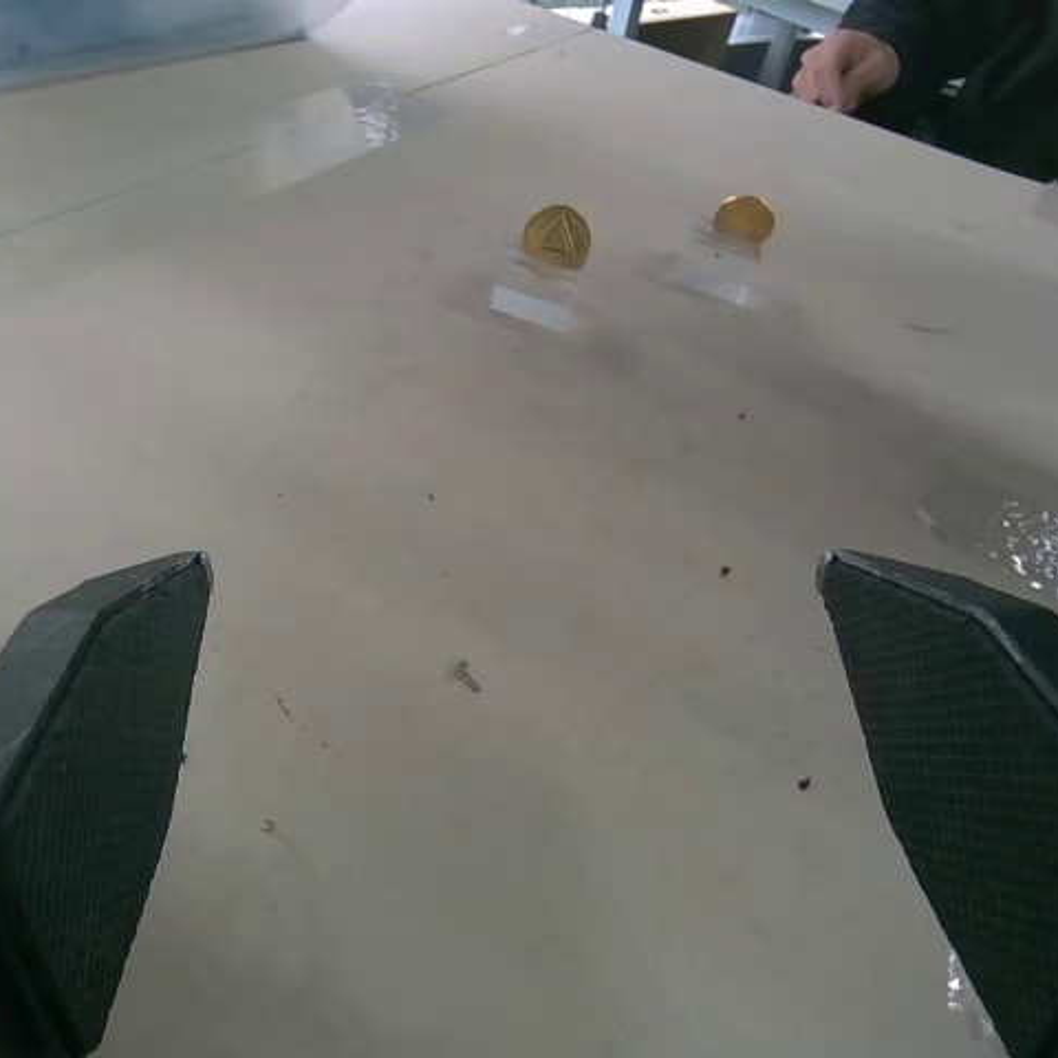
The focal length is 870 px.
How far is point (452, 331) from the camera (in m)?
0.257
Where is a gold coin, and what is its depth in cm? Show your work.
Position in the image: (556, 241)
Edges: (523, 236), (589, 236)
Size in pixels = 589 - 523 = 66 px
Physical size: about 2.1 cm
Distance from the camera = focal length * physical size / size in pixels = 870 * 2.1 / 66 = 27.7 cm
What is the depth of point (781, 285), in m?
0.327
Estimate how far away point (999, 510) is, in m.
0.239
